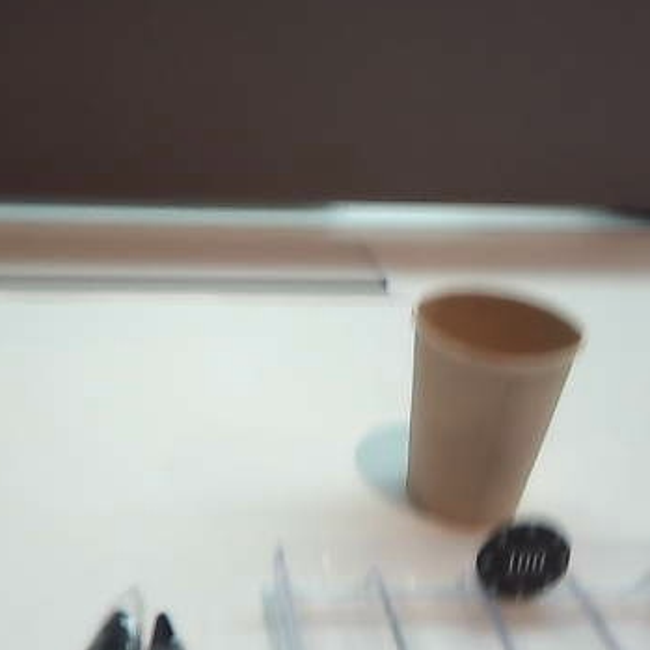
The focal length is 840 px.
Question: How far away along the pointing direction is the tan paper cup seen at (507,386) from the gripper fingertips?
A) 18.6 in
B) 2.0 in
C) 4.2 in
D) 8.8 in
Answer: D

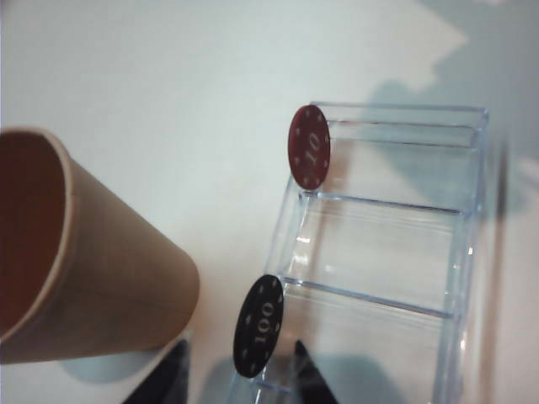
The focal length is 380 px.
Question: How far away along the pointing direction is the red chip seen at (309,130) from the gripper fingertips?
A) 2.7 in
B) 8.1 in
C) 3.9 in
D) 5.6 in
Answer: C

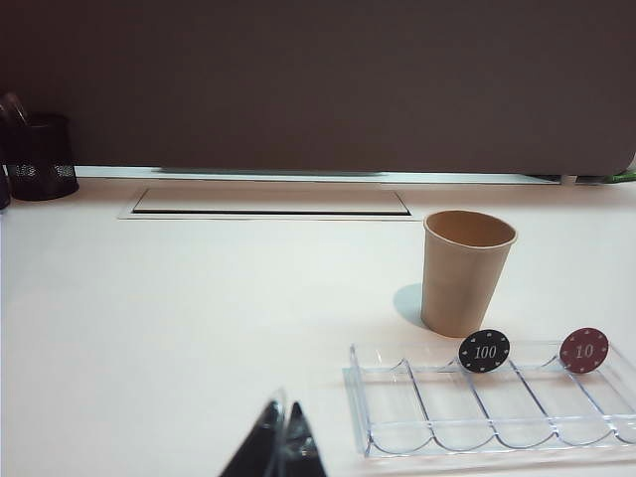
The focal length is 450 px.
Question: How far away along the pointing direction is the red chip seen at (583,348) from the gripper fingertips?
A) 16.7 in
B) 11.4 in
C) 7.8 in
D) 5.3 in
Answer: C

